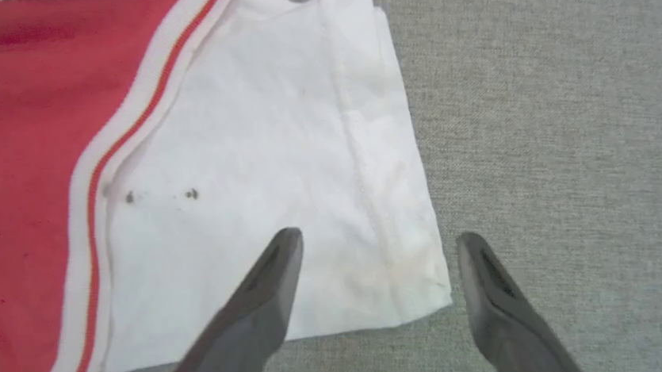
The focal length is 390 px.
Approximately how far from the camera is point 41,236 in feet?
0.468

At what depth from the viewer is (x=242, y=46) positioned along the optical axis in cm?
15.0

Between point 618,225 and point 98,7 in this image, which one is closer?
point 618,225

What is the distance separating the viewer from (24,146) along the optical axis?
0.149 m

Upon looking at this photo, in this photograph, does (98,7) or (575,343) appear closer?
(575,343)

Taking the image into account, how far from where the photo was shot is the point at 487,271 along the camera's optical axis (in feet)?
0.300

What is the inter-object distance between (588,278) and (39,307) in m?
0.194

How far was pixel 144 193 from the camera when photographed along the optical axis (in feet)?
0.475

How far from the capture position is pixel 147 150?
149 millimetres

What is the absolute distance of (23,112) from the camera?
15.3cm

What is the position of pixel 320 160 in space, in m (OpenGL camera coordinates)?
(-0.003, 0.009, -0.142)

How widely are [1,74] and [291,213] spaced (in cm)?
11.9

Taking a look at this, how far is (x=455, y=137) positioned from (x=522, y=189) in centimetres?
3.1

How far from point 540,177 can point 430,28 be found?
0.229ft

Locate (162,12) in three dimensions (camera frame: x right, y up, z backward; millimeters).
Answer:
(-62, 64, -152)

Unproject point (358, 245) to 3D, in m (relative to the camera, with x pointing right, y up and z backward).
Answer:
(0.010, -0.021, -0.137)

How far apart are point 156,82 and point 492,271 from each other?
13.1 cm

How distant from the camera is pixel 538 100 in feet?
0.467

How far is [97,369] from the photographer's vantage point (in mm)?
137

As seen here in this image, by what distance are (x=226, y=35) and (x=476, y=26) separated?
0.312ft

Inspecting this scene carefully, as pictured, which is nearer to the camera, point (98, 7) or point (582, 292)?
point (582, 292)
